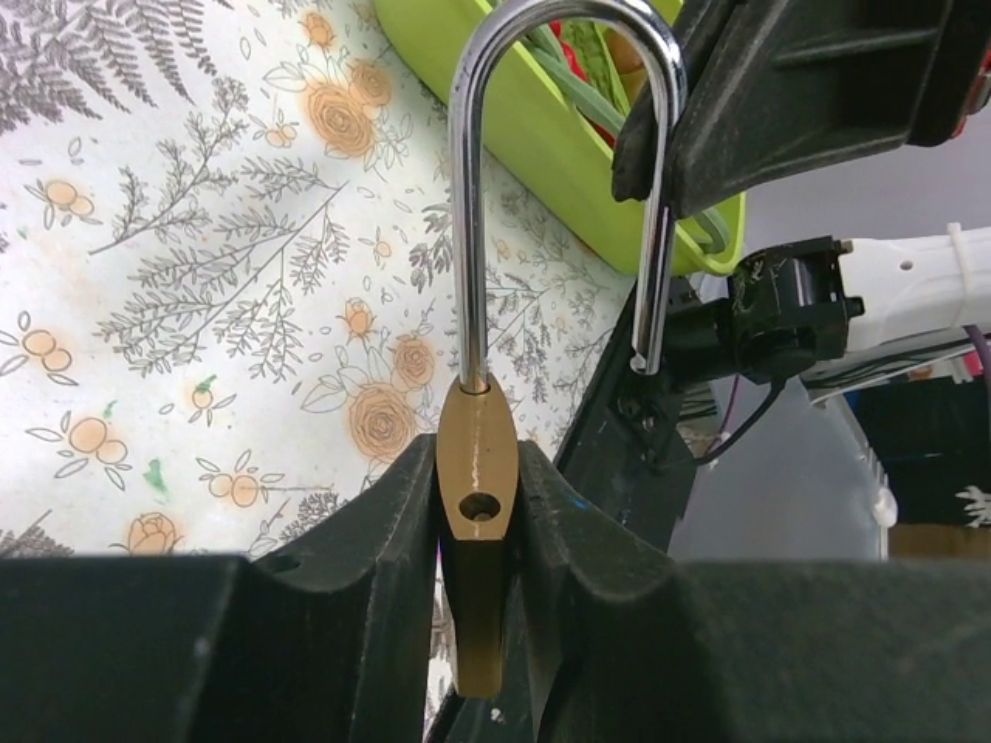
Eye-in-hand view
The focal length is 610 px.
Q: left/right distance from the fingertips to the green tray near (534, 132)
A: Right by 32 millimeters
Q: Find: distance between gripper tips and the padlock near (476, 432).
A: 23 millimeters
Q: find the forward offset of the green tray near (534, 132) from the fingertips along the gripper's pointing direction
A: 279 millimeters
